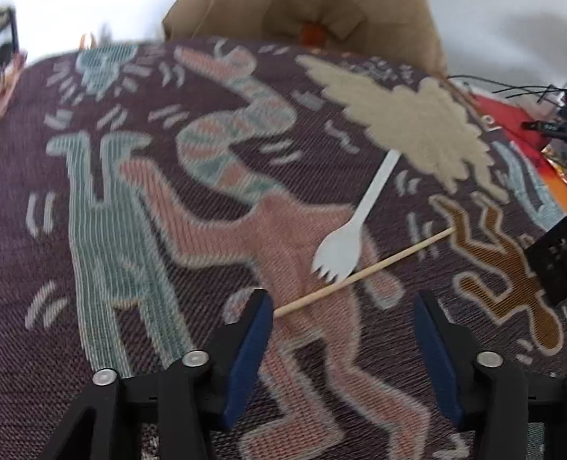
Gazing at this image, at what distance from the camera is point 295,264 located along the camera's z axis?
21.4cm

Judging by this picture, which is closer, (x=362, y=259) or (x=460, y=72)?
(x=362, y=259)

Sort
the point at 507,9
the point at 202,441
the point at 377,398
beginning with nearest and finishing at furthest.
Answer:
the point at 202,441
the point at 377,398
the point at 507,9

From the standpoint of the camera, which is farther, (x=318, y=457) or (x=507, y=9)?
(x=507, y=9)

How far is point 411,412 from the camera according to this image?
0.168m

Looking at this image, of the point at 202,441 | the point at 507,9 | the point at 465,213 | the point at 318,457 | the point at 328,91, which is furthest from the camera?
the point at 507,9

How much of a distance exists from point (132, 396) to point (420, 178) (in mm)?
301

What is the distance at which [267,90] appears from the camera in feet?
1.057

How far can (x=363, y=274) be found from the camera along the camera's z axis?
218 mm

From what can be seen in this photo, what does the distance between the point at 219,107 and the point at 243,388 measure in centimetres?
26.4

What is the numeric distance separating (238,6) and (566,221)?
1.978ft

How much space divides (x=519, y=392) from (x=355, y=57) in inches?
19.15

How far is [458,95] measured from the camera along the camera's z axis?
45.9 centimetres

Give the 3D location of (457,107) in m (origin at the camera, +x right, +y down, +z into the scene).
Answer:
(0.265, -0.192, 0.428)

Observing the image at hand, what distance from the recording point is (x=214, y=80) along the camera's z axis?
312 mm

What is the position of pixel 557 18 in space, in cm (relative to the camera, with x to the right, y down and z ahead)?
(78.3, -63.8, 54.4)

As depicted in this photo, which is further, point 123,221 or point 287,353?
point 123,221

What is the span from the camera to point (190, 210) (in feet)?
0.719

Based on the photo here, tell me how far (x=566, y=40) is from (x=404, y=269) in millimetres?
964

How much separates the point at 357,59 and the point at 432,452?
486 millimetres

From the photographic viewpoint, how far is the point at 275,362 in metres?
0.175

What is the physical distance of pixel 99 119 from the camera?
0.246 meters

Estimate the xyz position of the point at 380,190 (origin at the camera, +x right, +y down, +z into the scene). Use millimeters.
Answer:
(84, -34, 273)
